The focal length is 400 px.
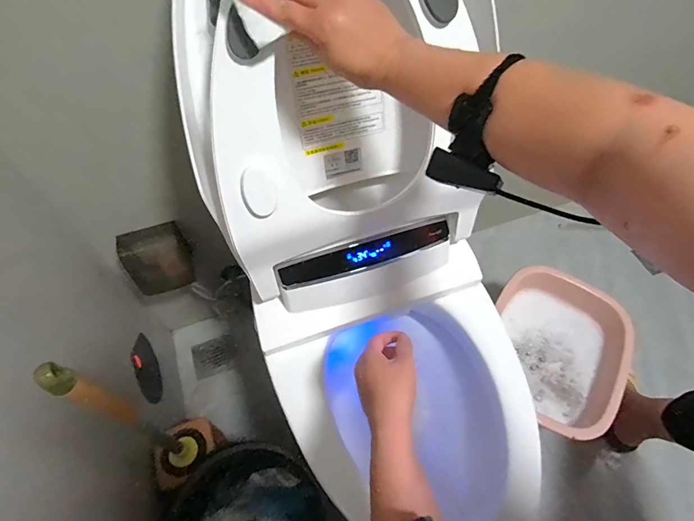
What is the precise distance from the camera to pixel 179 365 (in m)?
1.040

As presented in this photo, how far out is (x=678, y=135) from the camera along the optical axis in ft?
0.790

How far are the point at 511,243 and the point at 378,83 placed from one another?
2.692ft

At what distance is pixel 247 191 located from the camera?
0.489 meters

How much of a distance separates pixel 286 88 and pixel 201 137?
12.8 cm

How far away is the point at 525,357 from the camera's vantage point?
0.915 meters

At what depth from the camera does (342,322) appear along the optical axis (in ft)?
2.276

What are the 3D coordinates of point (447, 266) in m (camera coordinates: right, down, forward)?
(0.181, 0.011, 0.719)

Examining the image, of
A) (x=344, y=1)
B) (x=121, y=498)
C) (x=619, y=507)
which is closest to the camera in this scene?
(x=344, y=1)

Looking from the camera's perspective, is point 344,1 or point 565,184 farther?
point 344,1

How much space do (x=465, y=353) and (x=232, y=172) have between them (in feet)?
1.721

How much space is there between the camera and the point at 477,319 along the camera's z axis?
69.3 centimetres

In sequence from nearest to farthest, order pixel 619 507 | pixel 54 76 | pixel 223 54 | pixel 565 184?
pixel 565 184 → pixel 223 54 → pixel 54 76 → pixel 619 507

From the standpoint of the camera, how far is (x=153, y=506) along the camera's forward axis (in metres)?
0.652

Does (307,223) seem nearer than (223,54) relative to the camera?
No

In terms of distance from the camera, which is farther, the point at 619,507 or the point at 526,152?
the point at 619,507

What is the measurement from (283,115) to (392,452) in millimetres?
438

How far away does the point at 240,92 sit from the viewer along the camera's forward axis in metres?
0.444

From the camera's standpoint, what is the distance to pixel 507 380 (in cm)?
64.8

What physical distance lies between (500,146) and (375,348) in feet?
0.918

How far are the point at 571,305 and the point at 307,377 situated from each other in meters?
0.647

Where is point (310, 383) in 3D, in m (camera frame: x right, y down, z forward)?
(-0.059, 0.199, 0.647)

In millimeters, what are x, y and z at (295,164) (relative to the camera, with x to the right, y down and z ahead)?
(-76, -141, 582)
